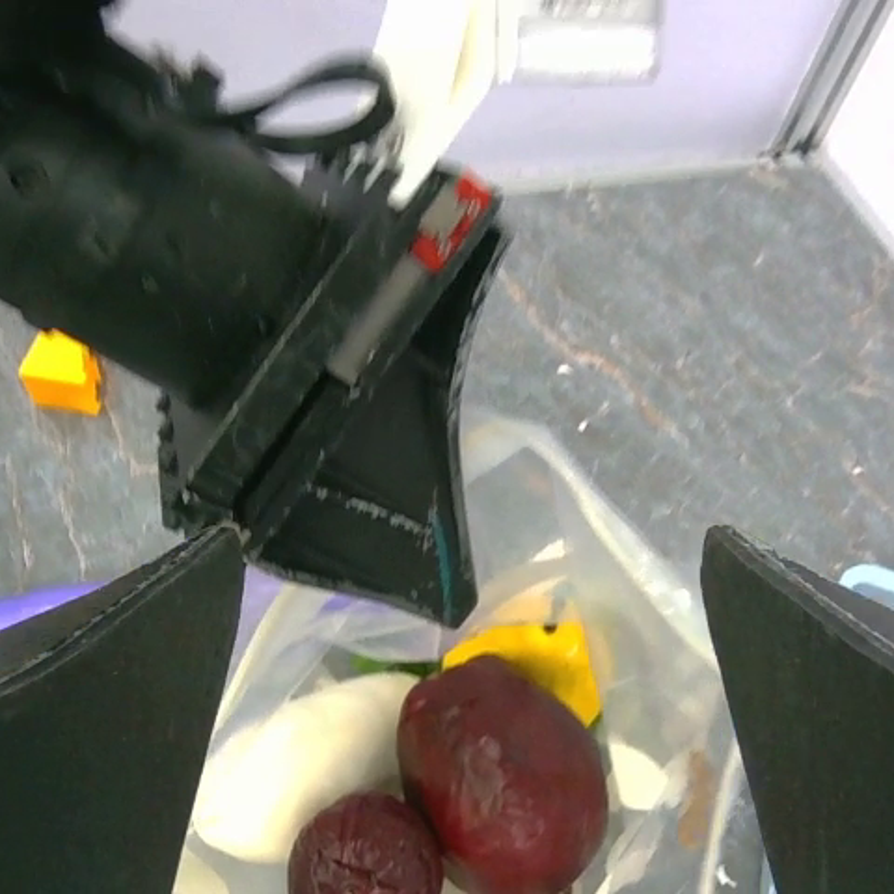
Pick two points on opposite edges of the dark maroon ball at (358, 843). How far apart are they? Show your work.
True span ≈ 4.6 cm
Endpoints: (295, 843), (436, 843)
Apparent span = 436 - 295 = 141 px
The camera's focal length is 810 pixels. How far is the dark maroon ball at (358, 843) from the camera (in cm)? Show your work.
Distance = focal length · true span / apparent span = 810 · 4.6 / 141 = 26.4 cm
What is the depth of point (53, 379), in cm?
46.3
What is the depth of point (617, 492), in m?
0.50
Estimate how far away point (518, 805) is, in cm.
26.1
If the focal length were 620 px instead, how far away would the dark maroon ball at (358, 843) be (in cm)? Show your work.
Distance = focal length · true span / apparent span = 620 · 4.6 / 141 = 20.2 cm
